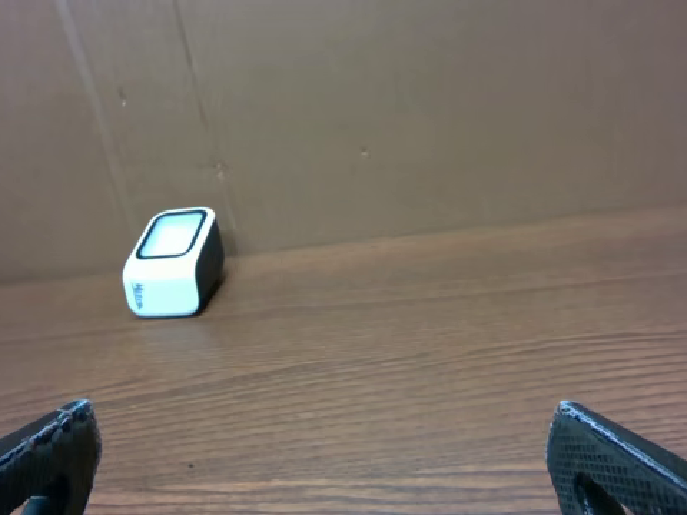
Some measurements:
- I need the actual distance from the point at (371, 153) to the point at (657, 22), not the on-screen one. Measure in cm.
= 34.4
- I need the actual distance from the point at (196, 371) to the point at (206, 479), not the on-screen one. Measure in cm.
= 12.8
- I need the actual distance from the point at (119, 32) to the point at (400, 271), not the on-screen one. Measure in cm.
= 43.9
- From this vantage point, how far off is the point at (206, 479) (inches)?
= 12.2
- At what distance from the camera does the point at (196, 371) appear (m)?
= 0.422
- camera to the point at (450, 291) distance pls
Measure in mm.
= 488
